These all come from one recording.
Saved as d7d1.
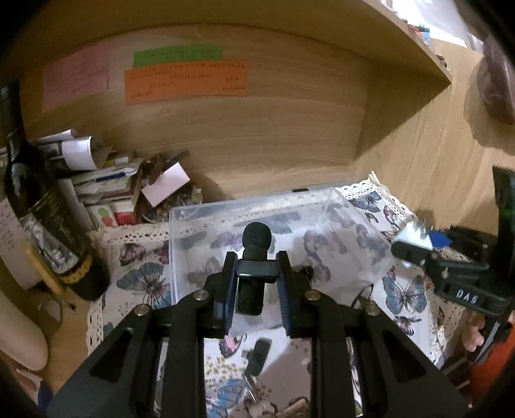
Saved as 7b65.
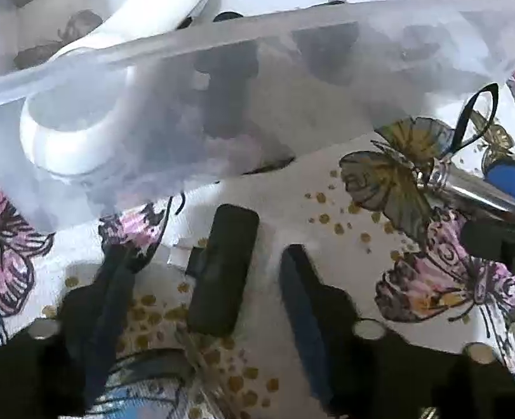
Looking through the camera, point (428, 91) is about 6.2 inches away.
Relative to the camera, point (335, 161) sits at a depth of 6.1 inches.
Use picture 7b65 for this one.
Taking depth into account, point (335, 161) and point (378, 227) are 1.3 inches apart.
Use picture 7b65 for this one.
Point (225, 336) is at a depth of 4.7 inches.
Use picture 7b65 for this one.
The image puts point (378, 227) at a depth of 5.8 inches.
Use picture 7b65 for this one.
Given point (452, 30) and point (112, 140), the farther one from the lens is point (452, 30).
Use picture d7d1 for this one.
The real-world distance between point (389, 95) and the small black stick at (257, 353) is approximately 21.1 inches.
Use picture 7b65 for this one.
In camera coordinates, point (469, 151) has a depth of 6.9 inches.
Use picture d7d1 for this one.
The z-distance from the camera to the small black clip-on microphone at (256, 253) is 4.5 inches.
